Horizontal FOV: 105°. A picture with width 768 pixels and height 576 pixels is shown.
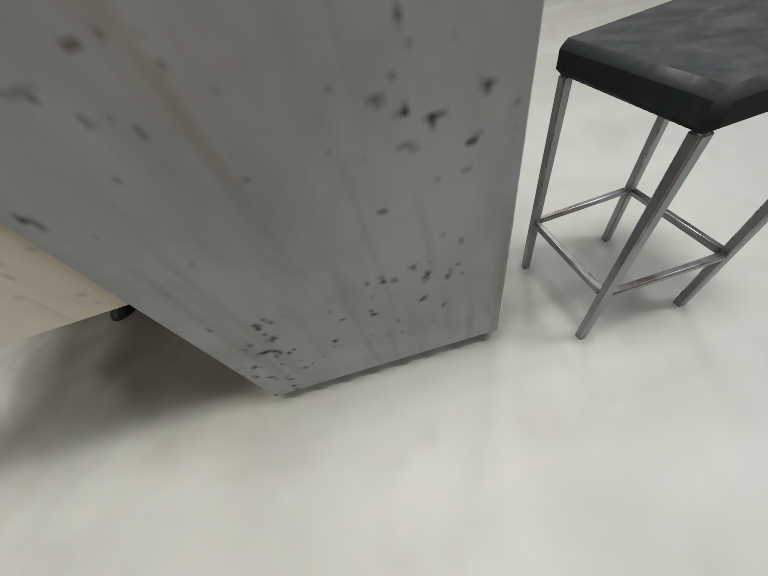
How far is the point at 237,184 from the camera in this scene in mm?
404

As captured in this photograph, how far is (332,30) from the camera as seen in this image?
30.5cm

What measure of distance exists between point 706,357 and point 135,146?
1.250 m

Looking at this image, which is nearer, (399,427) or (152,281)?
(152,281)

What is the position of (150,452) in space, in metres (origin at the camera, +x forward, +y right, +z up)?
(0.956, -0.758, -0.534)

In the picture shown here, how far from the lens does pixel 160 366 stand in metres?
1.169

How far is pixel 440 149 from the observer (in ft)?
1.395

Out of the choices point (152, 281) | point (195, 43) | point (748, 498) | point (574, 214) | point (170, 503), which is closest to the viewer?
point (195, 43)

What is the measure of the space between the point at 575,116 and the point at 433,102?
1.667 metres

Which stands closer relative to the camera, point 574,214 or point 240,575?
point 240,575

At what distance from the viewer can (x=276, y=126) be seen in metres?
0.361

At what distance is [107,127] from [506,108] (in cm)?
48.5

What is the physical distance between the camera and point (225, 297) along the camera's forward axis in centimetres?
55.8

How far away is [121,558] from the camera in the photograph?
31.09 inches

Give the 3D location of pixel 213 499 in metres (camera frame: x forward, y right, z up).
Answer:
(0.826, -0.478, -0.594)

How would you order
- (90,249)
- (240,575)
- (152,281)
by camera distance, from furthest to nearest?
(240,575) → (152,281) → (90,249)

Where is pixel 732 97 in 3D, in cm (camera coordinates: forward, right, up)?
(35.9, 42.5, 23.2)

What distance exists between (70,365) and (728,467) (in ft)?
7.262

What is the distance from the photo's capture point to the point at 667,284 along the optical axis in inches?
35.50

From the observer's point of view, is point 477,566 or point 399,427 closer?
point 477,566

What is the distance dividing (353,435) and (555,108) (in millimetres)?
959

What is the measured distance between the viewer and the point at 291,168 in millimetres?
403

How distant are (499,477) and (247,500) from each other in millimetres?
670
